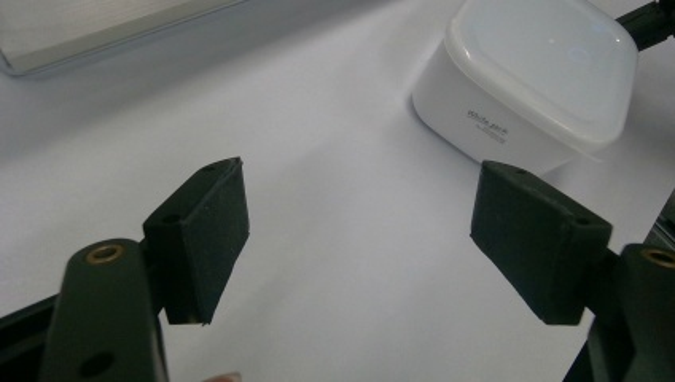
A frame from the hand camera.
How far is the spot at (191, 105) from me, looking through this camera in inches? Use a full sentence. The spot at (191, 105) appears at a camera distance of 7.9 inches.
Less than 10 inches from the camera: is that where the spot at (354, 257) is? Yes
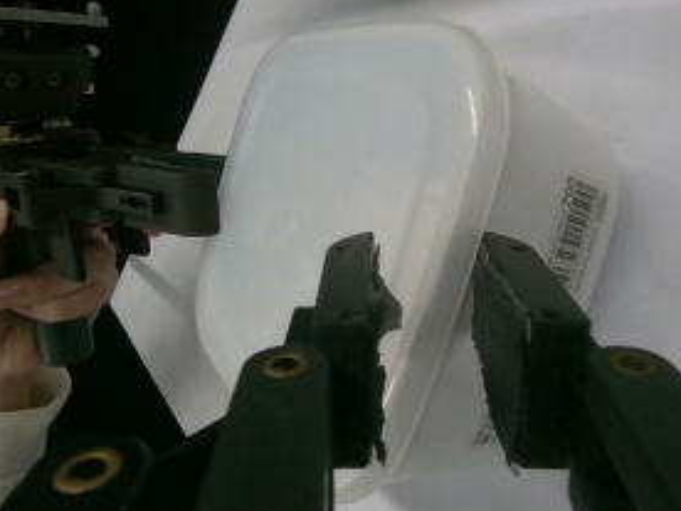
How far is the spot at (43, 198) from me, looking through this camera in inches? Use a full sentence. The spot at (43, 198) appears at a camera distance of 8.0 inches.
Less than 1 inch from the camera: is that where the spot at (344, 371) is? No
